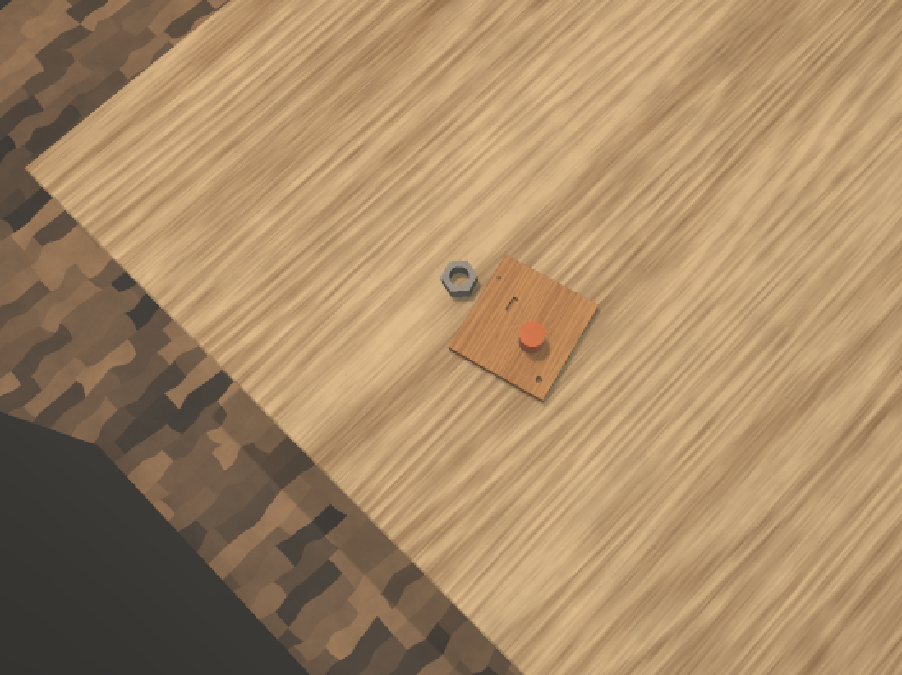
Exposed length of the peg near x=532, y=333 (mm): 24
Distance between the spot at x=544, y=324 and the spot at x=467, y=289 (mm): 85
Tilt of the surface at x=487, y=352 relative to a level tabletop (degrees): 0
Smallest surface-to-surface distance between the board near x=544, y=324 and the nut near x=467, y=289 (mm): 11
